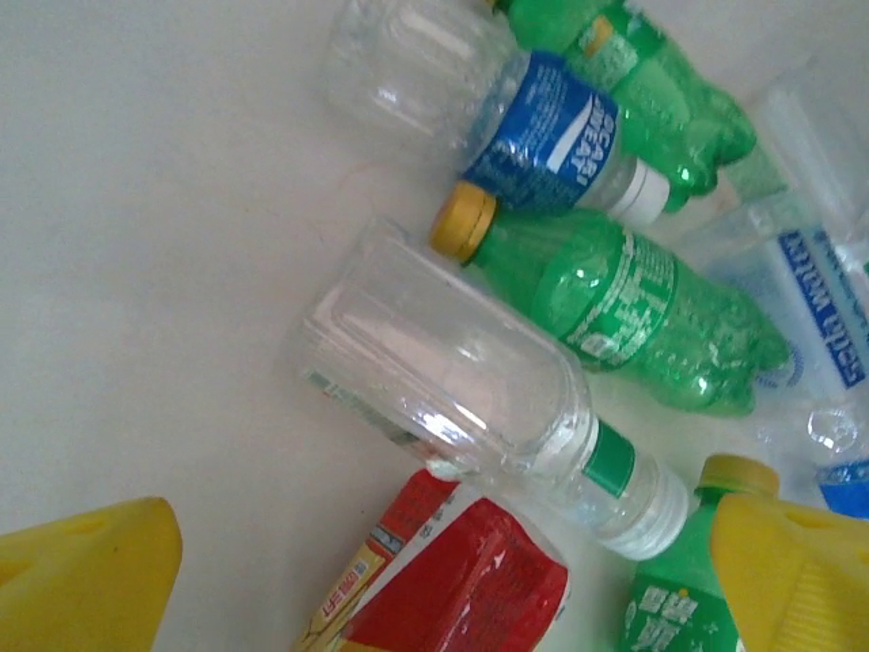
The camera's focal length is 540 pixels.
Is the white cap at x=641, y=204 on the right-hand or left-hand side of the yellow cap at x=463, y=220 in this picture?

right

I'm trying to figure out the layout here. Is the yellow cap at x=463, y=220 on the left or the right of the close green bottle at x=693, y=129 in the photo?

left

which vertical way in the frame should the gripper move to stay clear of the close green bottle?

down

